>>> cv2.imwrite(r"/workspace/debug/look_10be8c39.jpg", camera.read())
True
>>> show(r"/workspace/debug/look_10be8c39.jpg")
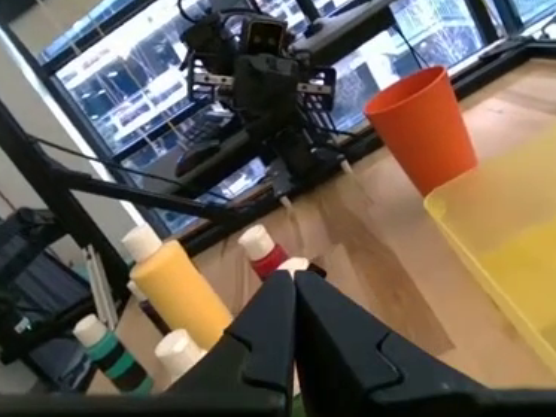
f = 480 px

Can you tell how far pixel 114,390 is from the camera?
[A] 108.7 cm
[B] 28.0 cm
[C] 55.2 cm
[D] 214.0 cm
C
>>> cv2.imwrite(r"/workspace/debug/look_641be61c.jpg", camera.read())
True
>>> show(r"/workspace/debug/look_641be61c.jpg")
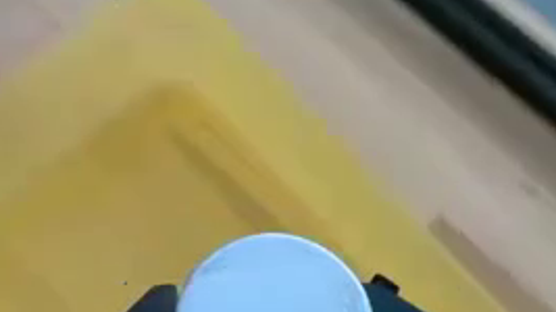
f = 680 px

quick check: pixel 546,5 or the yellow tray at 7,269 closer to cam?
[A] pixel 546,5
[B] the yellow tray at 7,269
B
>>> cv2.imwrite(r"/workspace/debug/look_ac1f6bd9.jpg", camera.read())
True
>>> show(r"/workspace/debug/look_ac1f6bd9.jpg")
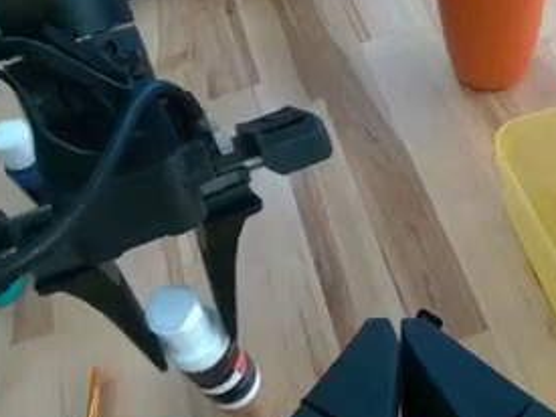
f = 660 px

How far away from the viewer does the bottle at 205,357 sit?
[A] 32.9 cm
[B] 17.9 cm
A
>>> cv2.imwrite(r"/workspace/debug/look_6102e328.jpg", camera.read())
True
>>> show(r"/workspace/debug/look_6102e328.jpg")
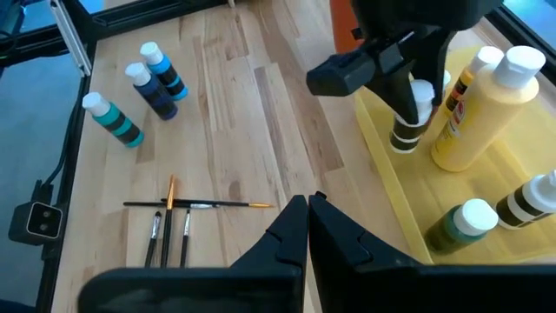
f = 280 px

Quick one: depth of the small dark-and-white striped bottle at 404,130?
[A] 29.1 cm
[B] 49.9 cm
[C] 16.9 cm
A
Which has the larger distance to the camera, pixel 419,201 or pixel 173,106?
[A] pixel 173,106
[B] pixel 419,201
A
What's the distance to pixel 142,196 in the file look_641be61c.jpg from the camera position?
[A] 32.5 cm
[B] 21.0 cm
A
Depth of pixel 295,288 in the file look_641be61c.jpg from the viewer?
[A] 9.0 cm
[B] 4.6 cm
A
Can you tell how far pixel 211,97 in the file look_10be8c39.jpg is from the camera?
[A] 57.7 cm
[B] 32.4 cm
A
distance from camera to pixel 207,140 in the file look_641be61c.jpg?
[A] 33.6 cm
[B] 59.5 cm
A
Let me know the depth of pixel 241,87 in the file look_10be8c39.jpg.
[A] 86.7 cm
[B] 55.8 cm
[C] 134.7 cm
B
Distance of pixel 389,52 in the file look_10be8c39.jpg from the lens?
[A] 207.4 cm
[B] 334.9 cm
B
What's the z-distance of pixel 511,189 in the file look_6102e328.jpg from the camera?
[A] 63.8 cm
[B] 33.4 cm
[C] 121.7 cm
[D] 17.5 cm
B
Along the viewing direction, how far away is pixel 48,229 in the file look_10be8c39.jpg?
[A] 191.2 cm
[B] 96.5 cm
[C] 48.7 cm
B
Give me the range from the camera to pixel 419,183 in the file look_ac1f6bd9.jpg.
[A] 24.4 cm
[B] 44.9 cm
B
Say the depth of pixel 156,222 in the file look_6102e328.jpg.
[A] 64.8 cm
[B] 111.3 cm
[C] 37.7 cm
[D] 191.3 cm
C
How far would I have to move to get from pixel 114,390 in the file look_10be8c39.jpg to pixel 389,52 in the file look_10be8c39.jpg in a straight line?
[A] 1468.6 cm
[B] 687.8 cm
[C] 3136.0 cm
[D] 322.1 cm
D
